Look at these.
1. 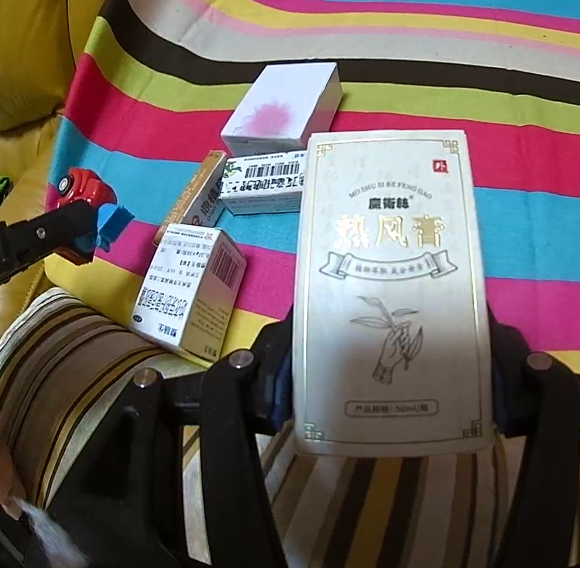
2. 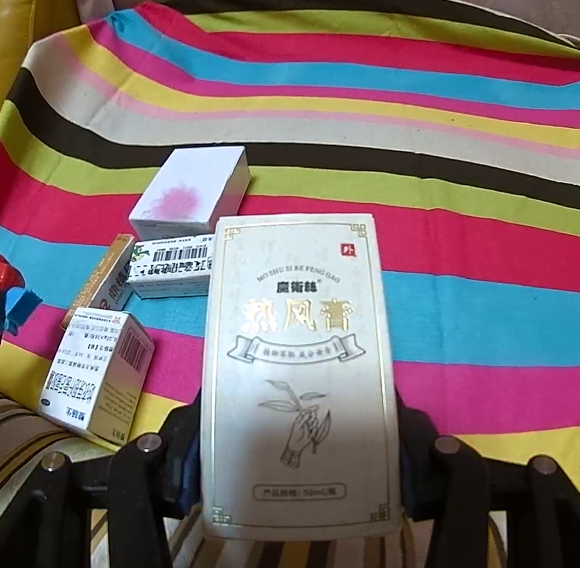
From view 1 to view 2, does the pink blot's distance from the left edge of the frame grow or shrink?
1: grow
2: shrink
2
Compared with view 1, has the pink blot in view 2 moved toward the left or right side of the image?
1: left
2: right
1
